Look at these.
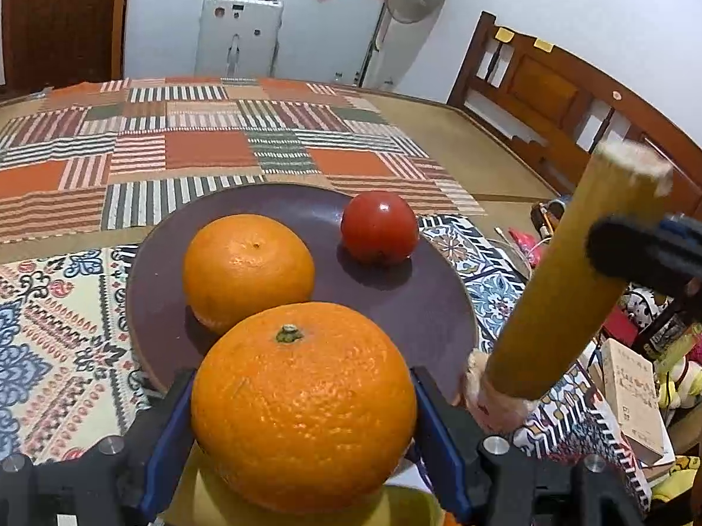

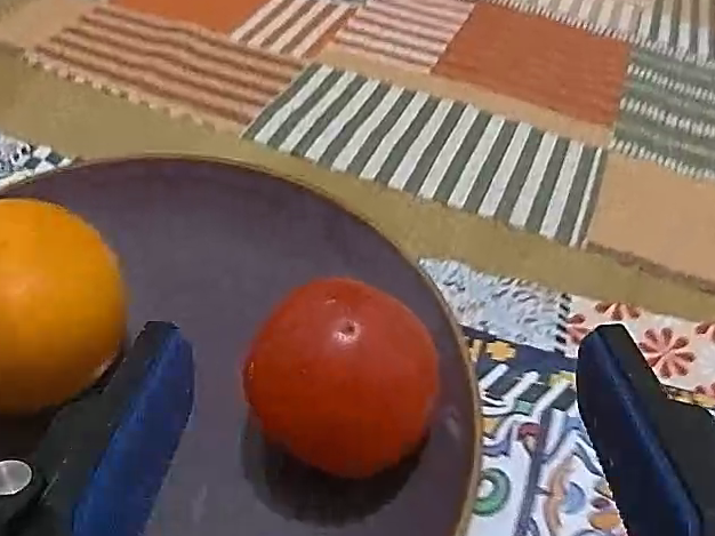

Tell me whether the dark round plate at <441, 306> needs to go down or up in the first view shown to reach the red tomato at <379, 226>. up
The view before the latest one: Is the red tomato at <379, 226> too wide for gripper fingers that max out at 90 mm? No.
